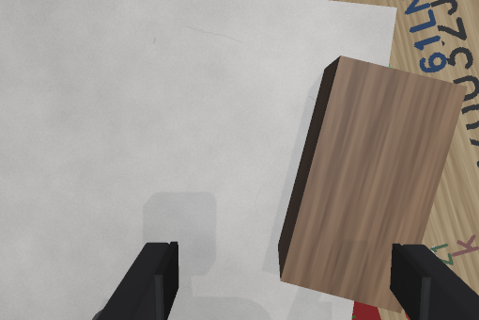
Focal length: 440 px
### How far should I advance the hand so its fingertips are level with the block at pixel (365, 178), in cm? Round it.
4 centimeters forward.

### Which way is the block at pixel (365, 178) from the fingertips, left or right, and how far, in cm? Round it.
3 centimeters right, more or less.

